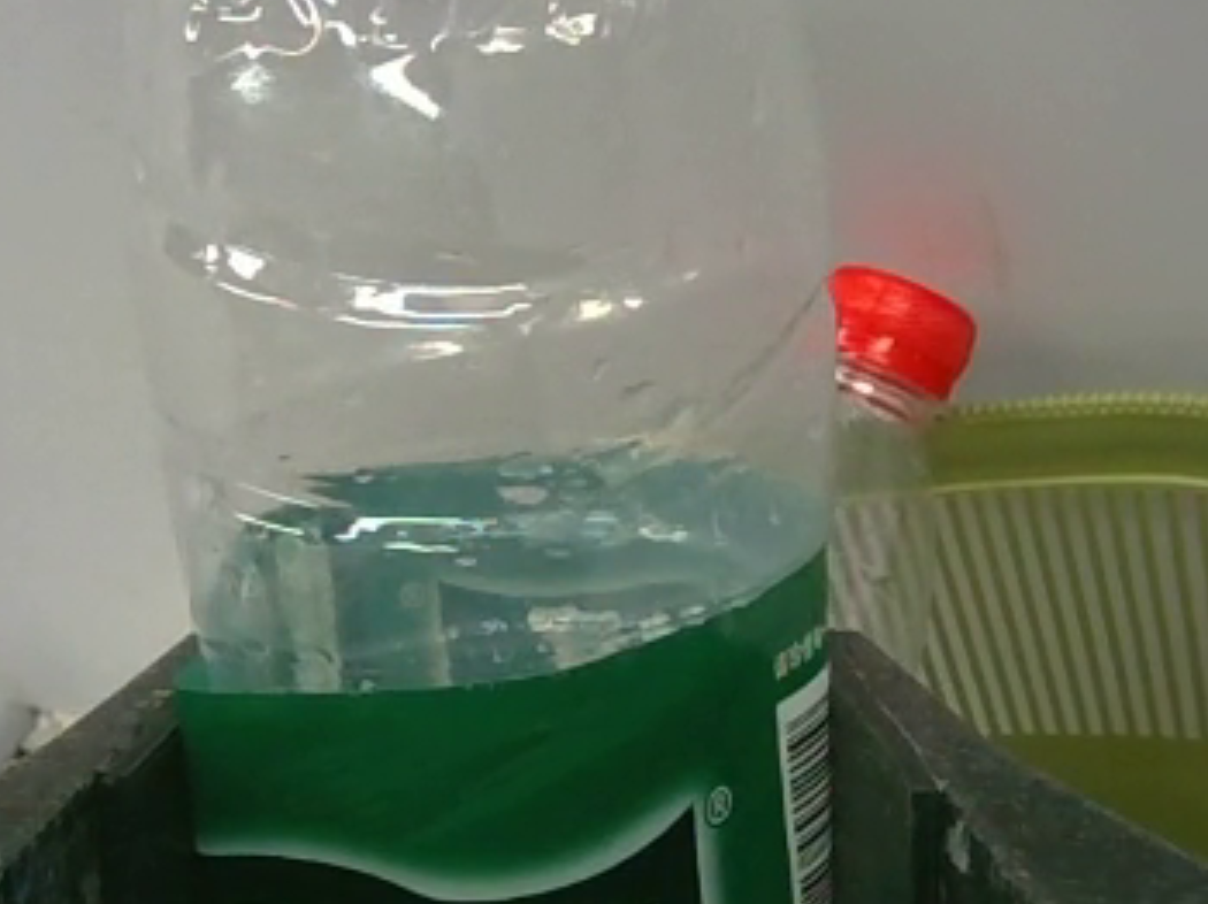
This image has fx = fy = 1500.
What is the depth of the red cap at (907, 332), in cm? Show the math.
Actual size: about 2.9 cm
Opposite edges: (833, 300), (969, 359)
Size in the image = sqrt((969 - 833)^2 + (359 - 300)^2) = 148 px
Distance from the camera = focal length * actual size / size in the image = 1500 * 2.9 / 148 = 29.4 cm
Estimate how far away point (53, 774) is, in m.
0.104
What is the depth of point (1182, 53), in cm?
23.9
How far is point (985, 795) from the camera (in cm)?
9.8
